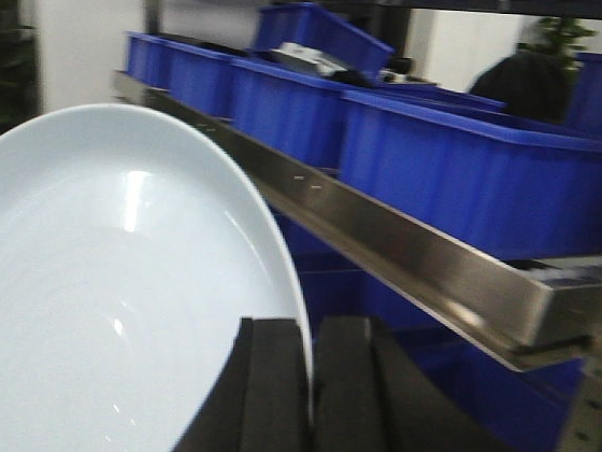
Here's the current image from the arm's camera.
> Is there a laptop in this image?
no
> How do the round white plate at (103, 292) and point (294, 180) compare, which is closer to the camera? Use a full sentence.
Measured from the camera, the closer of the round white plate at (103, 292) and point (294, 180) is the round white plate at (103, 292).
